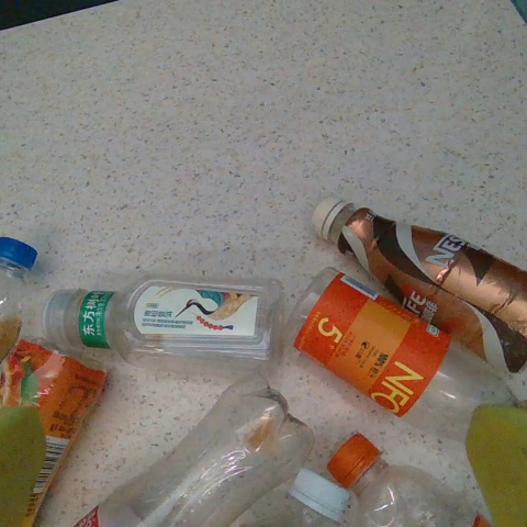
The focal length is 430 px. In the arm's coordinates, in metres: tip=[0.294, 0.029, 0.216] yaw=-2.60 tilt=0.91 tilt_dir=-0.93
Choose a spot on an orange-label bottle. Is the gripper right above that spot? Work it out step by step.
Orange-label bottle: pixel (381, 348)
Spot straight below the gripper: (290, 454)
Error right in the picture ≈ 0.054 m
Error up in the picture ≈ 0.054 m
Picture right, in the arm's axes = (cos(yaw), sin(yaw)) = (cos(-2.60), sin(-2.60)) = (-0.857, -0.516)
Picture up, in the arm's axes = (-sin(yaw), cos(yaw)) = (0.516, -0.857)
Move = error right × picture right + error up × picture up = 0.054 × (-0.857, -0.516) + 0.054 × (0.516, -0.857) = (-0.018, -0.074) m
Goal = tip + move = (0.294, 0.029) + (-0.018, -0.074) = (0.276, -0.045) m
Distance to move = √((-0.018)² + (-0.074)²) = 0.076 m
Lined up (within 0.02 m)? 0.076 ≥ 0.02, so no
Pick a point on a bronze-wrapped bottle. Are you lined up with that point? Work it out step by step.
Bronze-wrapped bottle: pixel (501, 310)
Spot straight below the gripper: (290, 454)
Error right in the picture ≈ 0.123 m
Error up in the picture ≈ 0.072 m
Picture right, in the arm's axes = (cos(yaw), sin(yaw)) = (cos(-2.60), sin(-2.60)) = (-0.857, -0.516)
Picture up, in the arm's axes = (-sin(yaw), cos(yaw)) = (0.516, -0.857)
Move = error right × picture right + error up × picture up = 0.123 × (-0.857, -0.516) + 0.072 × (0.516, -0.857) = (-0.068, -0.125) m
Goal = tip + move = (0.294, 0.029) + (-0.068, -0.125) = (0.226, -0.096) m
Distance to move = √((-0.068)² + (-0.125)²) = 0.142 m
Lined up (within 0.02 m)? 0.142 ≥ 0.02, so no
